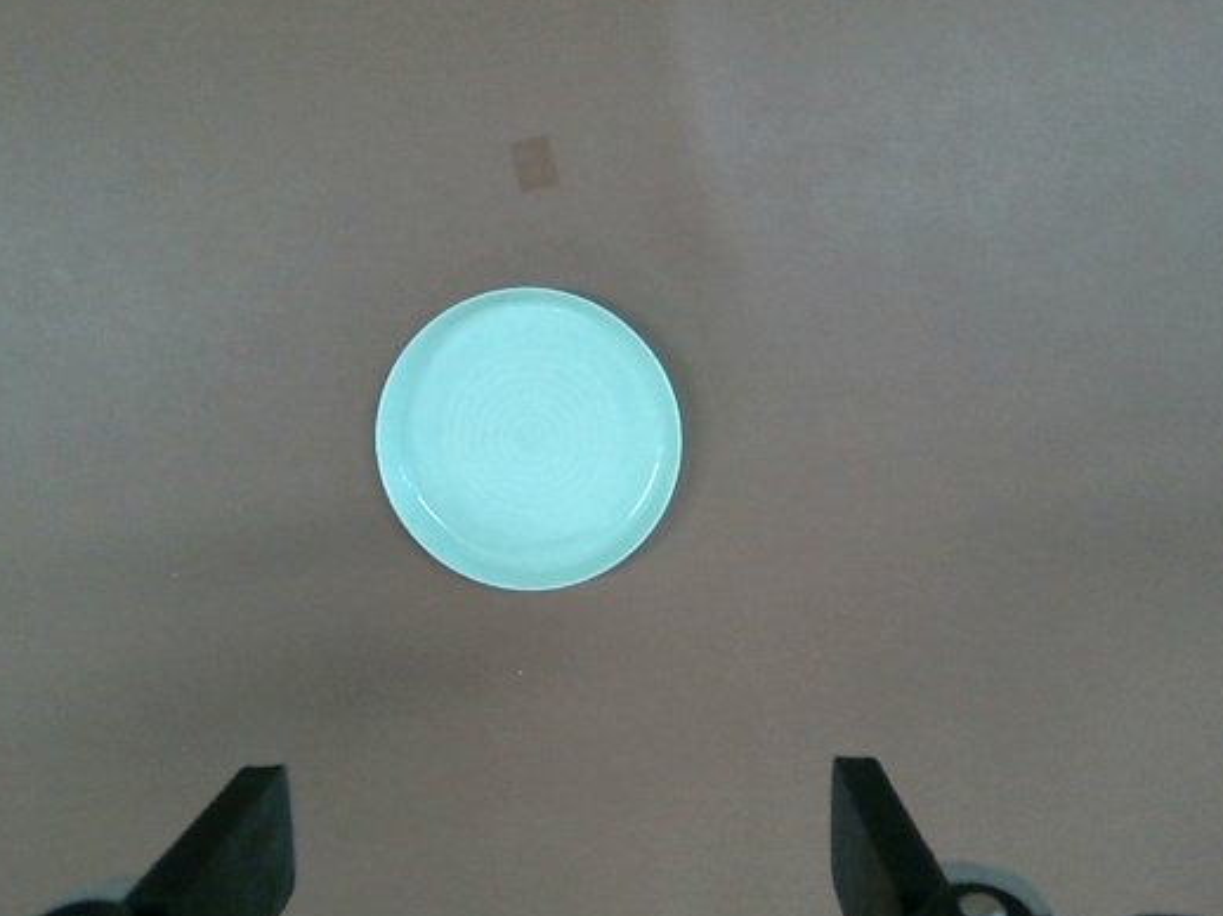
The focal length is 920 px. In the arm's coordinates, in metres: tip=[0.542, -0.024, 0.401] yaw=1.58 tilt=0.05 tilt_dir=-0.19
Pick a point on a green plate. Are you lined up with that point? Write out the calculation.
Green plate: at (532, 440)
Going straight down, the gripper lands at: (613, 444)
Gap right in the picture ≈ -0.050 m
Gap up in the picture ≈ 0.002 m
Picture right, in the arm's axes = (cos(yaw), sin(yaw)) = (cos(1.58), sin(1.58)) = (-0.009, 1.000)
Picture up, in the arm's axes = (-sin(yaw), cos(yaw)) = (-1.000, -0.009)
Move = gap right × picture right + gap up × picture up = -0.050 × (-0.009, 1.000) + 0.002 × (-1.000, -0.009) = (-0.002, -0.050) m
Goal = tip + move = (0.542, -0.024) + (-0.002, -0.050) = (0.540, -0.074) m
Length of the move = √((-0.002)² + (-0.050)²) = 0.050 m
Lined up (within 0.02 m)? 0.050 ≥ 0.02, so no
